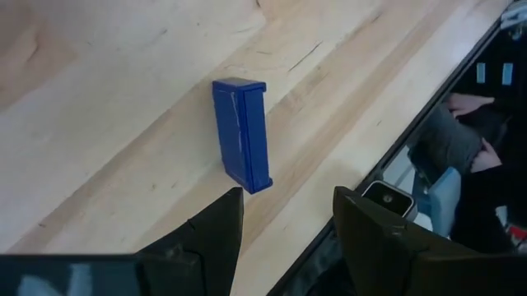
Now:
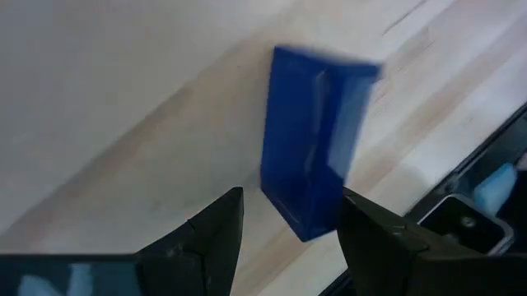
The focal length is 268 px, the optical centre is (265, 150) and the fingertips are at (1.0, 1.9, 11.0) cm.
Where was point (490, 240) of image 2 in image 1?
[402, 208]
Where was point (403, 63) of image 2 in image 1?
[309, 89]
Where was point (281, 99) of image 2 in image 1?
[222, 112]
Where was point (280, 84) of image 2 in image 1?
[220, 104]
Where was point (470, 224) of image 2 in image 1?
[389, 200]
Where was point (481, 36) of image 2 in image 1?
[363, 66]
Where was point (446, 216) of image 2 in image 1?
[374, 195]
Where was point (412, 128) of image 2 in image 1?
[330, 132]
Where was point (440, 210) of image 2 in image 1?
[370, 191]
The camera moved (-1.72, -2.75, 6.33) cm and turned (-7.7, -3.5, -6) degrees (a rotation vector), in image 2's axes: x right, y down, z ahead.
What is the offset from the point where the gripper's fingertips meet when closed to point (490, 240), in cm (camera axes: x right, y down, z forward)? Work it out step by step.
In image 1: (402, 208)
Lens distortion: small
Corrected for the turn = (402, 208) rotated by (7.7, 3.5, 6) degrees = (415, 187)
Disparity in x = 415 - 490 = -75 px
Pixels from centre = 415 - 265 = 150 px
Depth = (focal length · move right - pixels from centre · move ahead) / disparity = (268 · (-1.72) - 150 · 6.33) / (-75) = (-460.96 - 949.5) / (-75) = -1410.46 / (-75) = 18.8 cm
Right of the camera ≈ 16.0 cm
Down from the camera ≈ 6.4 cm
From the fingertips = (right, down, depth) - fingertips = (16.0, 6.4, 18.8) - (1.0, 1.9, 11.0) = (15.0, 4.5, 7.8) cm
Between the fingers? no
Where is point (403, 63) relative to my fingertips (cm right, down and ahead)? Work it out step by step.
In image 1: (309, 89)
Lens distortion: small
Corrected for the turn = (309, 89) rotated by (7.7, 3.5, 6) degrees = (337, 55)
Disparity in x = 337 - 403 = -66 px
Pixels from centre = 337 - 265 = 72 px
Depth = (focal length · move right - pixels from centre · move ahead) / disparity = (268 · (-1.72) - 72 · 6.33) / (-66) = (-460.96 - 455.76) / (-66) = -916.72 / (-66) = 13.9 cm
Right of the camera ≈ 7.3 cm
Down from the camera ≈ -4.6 cm
From the fingertips = (right, down, depth) - fingertips = (7.3, -4.6, 13.9) - (1.0, 1.9, 11.0) = (6.3, -6.5, 2.9) cm
Between the fingers? no
